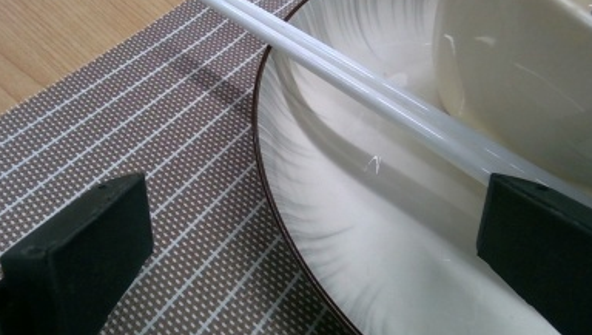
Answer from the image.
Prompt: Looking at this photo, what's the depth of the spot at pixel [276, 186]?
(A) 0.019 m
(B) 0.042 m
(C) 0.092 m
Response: C

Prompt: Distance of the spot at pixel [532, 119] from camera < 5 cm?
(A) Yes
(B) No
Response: B

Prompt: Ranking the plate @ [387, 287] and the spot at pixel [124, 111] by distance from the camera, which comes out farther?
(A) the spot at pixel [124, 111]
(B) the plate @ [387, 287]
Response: A

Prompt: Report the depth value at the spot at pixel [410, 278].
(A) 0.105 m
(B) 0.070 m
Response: A

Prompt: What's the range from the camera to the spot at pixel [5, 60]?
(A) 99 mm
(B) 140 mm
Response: B

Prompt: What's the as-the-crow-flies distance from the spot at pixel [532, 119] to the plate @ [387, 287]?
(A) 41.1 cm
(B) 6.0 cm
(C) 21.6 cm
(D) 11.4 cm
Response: B

